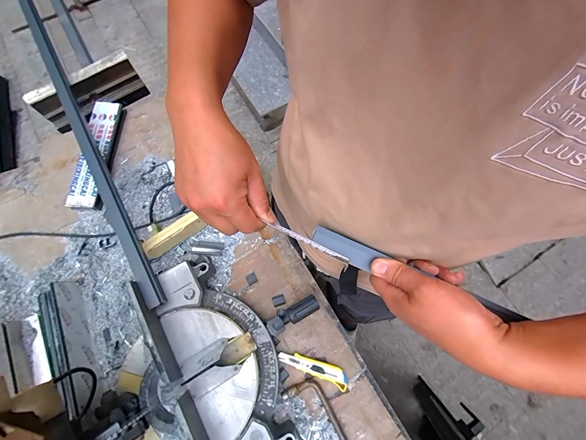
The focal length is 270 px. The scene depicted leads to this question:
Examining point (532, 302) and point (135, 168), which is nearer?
point (135, 168)

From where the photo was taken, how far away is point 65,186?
0.778m

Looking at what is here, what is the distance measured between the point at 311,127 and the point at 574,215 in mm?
221

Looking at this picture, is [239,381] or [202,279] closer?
[239,381]

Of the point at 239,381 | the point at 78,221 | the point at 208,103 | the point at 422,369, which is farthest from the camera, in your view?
the point at 422,369

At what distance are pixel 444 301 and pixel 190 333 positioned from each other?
526 millimetres

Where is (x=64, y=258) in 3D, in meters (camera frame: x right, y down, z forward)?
(-0.598, 0.100, 0.719)

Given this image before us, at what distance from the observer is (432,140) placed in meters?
0.211

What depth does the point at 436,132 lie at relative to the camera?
0.675ft

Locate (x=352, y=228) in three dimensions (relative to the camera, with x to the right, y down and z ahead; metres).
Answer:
(0.071, 0.010, 0.327)

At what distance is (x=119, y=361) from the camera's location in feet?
2.050

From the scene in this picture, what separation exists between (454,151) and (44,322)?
88.8 cm

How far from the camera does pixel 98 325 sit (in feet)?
2.136

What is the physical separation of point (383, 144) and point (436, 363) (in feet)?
4.556

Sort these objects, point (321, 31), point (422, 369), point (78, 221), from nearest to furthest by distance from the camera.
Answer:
point (321, 31) → point (78, 221) → point (422, 369)

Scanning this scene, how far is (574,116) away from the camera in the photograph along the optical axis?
0.147 meters

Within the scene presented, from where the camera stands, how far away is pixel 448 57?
0.579 ft

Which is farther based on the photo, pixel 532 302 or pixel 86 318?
pixel 532 302

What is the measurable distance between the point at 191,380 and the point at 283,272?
12.12 inches

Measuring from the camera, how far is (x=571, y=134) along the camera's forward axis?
15.2 centimetres

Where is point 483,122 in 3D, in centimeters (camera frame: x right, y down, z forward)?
(12.3, -6.3, 17.6)

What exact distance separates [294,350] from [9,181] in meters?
0.934

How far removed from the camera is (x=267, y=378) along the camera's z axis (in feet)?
1.961
